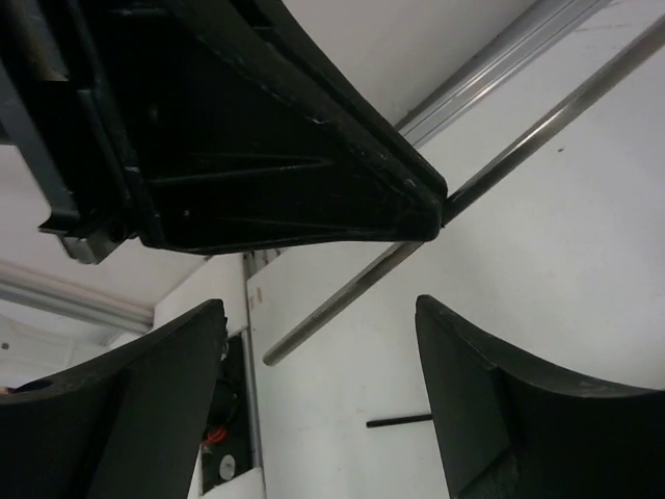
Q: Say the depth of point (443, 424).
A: Depth: 11.3 cm.
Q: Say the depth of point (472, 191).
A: Depth: 11.4 cm.
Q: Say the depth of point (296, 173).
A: Depth: 11.3 cm.
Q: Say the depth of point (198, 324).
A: Depth: 11.9 cm.
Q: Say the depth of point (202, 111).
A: Depth: 10.8 cm.
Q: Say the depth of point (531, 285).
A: Depth: 38.1 cm.
